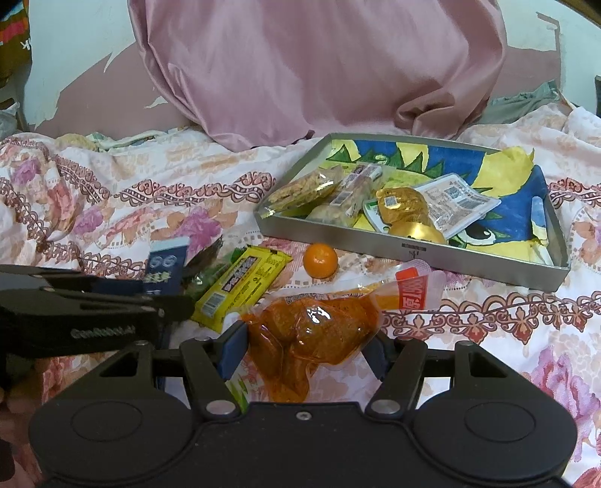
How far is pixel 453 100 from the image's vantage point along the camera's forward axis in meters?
0.443

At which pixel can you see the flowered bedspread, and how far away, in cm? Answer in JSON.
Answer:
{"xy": [158, 180], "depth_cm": 44.9}

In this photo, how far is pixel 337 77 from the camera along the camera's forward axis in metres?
0.546

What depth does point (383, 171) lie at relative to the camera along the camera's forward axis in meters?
0.350

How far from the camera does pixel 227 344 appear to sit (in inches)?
3.96

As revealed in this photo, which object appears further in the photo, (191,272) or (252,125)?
(252,125)

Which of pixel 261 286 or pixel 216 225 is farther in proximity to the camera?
pixel 216 225

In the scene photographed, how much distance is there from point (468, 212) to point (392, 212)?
0.305 feet

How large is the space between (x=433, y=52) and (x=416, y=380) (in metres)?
0.627

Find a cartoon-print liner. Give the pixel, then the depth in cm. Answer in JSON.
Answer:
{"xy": [514, 208], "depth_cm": 28.6}

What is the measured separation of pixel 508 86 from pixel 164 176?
0.887m

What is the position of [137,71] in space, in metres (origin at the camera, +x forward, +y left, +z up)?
(0.627, 0.527, 0.596)

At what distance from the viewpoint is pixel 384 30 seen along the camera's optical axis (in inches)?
16.49

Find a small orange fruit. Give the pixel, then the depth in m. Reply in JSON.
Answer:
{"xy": [320, 260], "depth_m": 0.265}

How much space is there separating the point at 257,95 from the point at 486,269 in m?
0.632

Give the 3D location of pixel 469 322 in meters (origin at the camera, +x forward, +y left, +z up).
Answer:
(0.205, -0.141, -0.054)

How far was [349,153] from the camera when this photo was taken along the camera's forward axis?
456 mm

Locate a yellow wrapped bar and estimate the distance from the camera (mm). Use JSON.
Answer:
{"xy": [244, 285], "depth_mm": 263}

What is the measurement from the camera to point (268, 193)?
0.351m

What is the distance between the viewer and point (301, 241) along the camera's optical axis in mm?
311

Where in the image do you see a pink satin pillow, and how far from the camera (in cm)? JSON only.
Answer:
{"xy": [319, 68], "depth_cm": 54.0}

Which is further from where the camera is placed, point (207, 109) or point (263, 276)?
point (207, 109)
